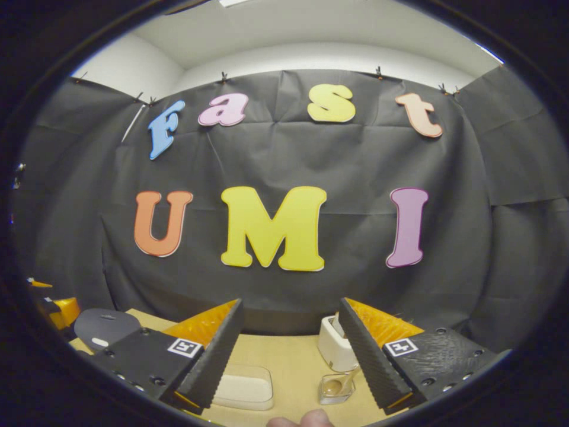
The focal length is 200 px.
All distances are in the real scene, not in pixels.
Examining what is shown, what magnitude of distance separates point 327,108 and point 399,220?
621 millimetres

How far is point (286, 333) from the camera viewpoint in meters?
0.620

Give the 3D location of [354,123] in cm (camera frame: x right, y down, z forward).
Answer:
(29.8, -45.1, 70.1)

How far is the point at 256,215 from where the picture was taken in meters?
0.651

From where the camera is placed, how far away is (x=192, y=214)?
677 millimetres

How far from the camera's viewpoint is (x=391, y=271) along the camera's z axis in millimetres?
590

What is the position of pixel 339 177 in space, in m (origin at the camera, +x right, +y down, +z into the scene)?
(0.201, -0.152, 0.660)

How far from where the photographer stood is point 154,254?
0.650 meters

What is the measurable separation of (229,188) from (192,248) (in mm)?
296

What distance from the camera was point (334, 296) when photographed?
1.957 ft

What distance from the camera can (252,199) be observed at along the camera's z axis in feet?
2.171

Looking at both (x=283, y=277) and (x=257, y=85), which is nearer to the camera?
(x=283, y=277)

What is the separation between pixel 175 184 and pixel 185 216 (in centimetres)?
17.2

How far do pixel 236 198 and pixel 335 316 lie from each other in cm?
59.4

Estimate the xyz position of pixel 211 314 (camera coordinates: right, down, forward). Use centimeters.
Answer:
(-5.3, 8.0, 11.0)

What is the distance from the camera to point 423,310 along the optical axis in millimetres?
541

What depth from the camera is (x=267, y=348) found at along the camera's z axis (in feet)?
1.753

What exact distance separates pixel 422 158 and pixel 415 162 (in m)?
0.049

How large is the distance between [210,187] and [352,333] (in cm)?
71.1

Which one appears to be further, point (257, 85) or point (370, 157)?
point (257, 85)
